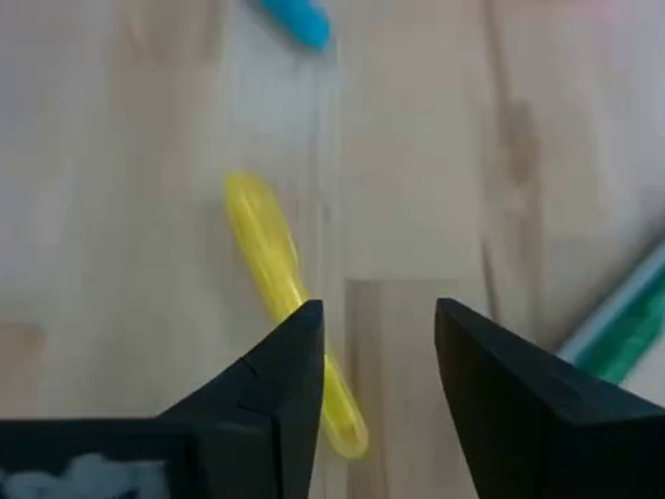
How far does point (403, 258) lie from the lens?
0.453 feet

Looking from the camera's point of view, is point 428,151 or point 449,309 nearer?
point 449,309

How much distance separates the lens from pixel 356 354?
0.130 m

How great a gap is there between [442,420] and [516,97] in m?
0.111

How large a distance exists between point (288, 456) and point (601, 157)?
0.464 ft

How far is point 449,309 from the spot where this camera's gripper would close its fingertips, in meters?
0.016

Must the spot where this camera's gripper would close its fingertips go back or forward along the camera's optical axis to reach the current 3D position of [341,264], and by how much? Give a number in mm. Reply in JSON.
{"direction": "forward", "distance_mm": 29}

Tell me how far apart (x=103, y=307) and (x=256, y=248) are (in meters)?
0.048

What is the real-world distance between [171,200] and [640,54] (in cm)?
17.5

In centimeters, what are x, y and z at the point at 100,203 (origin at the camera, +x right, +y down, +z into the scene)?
(-7.3, -1.5, 14.4)

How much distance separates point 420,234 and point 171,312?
0.257 ft

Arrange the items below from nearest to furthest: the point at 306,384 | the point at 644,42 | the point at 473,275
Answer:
the point at 306,384 < the point at 473,275 < the point at 644,42

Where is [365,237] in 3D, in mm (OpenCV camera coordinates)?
(10, -4, 140)

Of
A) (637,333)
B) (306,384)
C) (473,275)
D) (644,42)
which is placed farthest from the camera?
(644,42)

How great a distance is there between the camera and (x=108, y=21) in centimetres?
16.5

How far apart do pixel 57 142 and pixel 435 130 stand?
0.126m

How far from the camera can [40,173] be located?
0.481 ft

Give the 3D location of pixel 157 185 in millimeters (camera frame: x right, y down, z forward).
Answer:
(-56, -21, 146)

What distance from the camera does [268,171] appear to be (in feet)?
0.483

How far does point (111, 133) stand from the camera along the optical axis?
0.496ft

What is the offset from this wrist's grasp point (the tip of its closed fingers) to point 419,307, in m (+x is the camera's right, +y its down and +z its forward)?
(0.012, -0.001, 0.025)

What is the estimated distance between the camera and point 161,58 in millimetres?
160

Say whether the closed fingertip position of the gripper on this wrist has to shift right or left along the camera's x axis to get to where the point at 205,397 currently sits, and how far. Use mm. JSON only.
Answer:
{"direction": "left", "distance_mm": 31}

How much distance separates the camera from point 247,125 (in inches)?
6.00

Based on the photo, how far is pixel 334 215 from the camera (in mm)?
142

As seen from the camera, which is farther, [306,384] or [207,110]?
[207,110]
